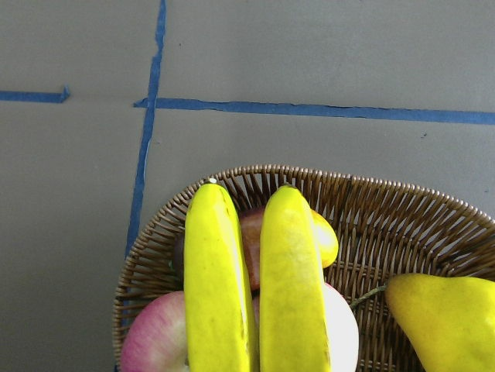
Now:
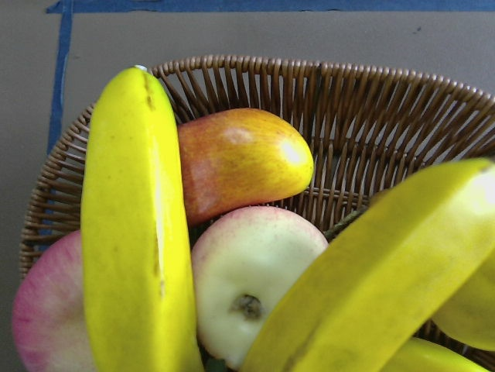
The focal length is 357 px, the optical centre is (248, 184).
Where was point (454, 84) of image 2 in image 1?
[447, 197]
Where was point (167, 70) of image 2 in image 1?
[236, 173]
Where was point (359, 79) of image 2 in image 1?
[378, 188]
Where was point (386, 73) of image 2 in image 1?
[398, 186]
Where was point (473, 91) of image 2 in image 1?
[461, 203]
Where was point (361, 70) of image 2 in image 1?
[380, 183]
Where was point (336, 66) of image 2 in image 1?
[362, 179]
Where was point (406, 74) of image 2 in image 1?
[413, 188]
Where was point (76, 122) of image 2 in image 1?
[164, 206]
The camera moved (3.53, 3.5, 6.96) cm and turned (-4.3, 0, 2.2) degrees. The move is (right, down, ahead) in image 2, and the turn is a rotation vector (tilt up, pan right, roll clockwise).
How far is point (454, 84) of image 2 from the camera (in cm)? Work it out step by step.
Match in image 1: (447, 197)
Lens distortion: small
Corrected for the turn = (447, 197) rotated by (4.3, 0, -2.2) degrees = (447, 163)
Disparity in y = 163 - 84 = 79 px
Pixels from centre = 163 - 184 = -21 px
Depth = (focal length * move down - pixels from centre * move ahead) / disparity = (357 * 3.5 - (-21) * 6.96) / 79 = (1249.5 - (-146.16)) / 79 = 1395.66 / 79 = 17.7 cm
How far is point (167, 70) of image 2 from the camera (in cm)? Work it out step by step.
Match in image 1: (236, 173)
Lens distortion: small
Corrected for the turn = (236, 173) rotated by (4.3, 0, -2.2) degrees = (235, 147)
Disparity in y = 147 - 70 = 77 px
Pixels from centre = 147 - 184 = -37 px
Depth = (focal length * move down - pixels from centre * move ahead) / disparity = (357 * 3.5 - (-37) * 6.96) / 77 = (1249.5 - (-257.52)) / 77 = 1507.02 / 77 = 19.6 cm
